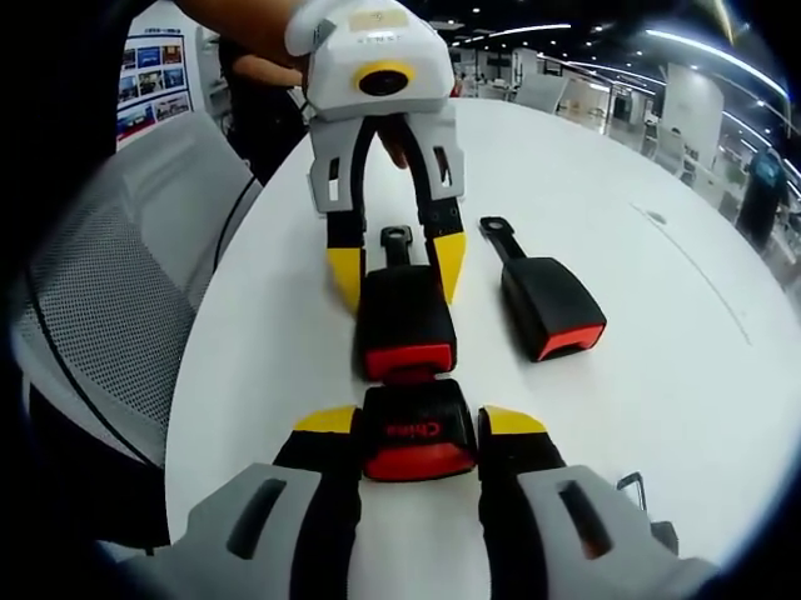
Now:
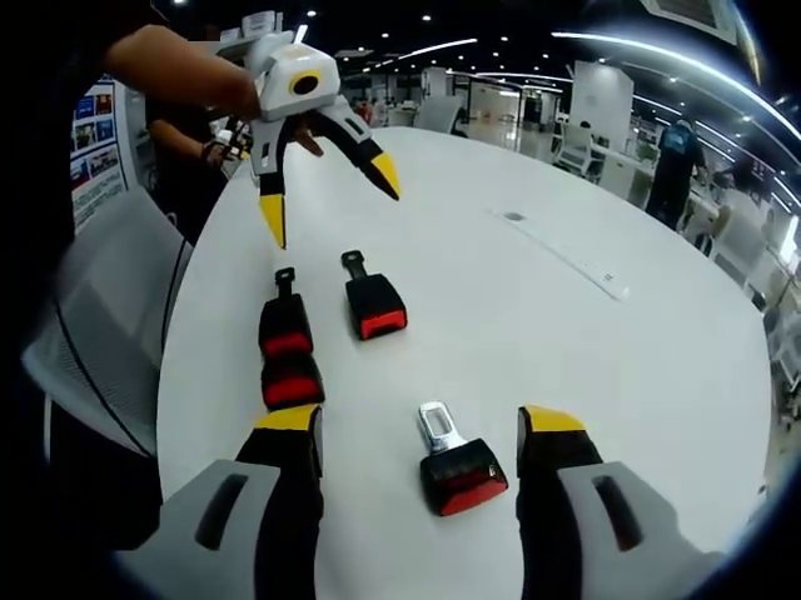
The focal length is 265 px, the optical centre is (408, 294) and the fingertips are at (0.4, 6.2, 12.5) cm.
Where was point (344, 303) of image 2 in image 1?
[499, 287]
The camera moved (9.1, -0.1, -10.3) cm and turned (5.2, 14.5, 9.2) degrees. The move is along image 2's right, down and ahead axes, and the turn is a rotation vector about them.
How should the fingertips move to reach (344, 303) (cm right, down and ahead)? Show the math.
Same point in image 1: (499, 287)
Lens distortion: small
Corrected for the turn = (499, 287) rotated by (-5.2, -14.5, -9.2) degrees = (429, 302)
Disparity in x = 429 - 344 = 85 px
Pixels from centre = 429 - 408 = 21 px
Depth = (focal length · move right - pixels from centre · move ahead) / disparity = (265 · 9.1 - 21 · (-10.3)) / 85 = (2411.5 - (-216.3)) / 85 = 2627.8 / 85 = 30.9 cm
Right of the camera = (x - centre x) · depth / focal length = (344 - 408) · 30.9 / 265 = -7.5 cm
Down from the camera = (y - centre y) · depth / focal length = (303 - 294) · 30.9 / 265 = 1.0 cm
From the fingertips = (right, down, depth) - fingertips = (-7.5, 1.0, 30.9) - (0.4, 6.2, 12.5) = (-7.9, -5.2, 18.4) cm
Between the fingers? no
